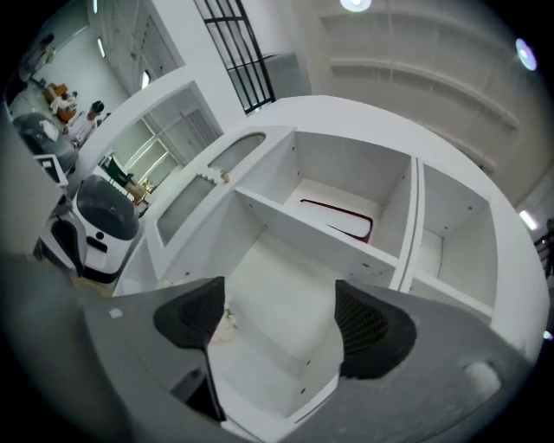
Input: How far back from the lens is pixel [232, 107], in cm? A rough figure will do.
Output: About 125 cm.
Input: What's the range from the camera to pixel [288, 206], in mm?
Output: About 547 mm.
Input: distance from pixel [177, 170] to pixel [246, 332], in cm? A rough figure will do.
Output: About 565 cm.
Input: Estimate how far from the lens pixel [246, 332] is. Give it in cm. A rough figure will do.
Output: About 34 cm.
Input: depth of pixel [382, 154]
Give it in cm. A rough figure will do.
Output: About 29 cm.
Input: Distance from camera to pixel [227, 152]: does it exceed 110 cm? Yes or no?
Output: No.
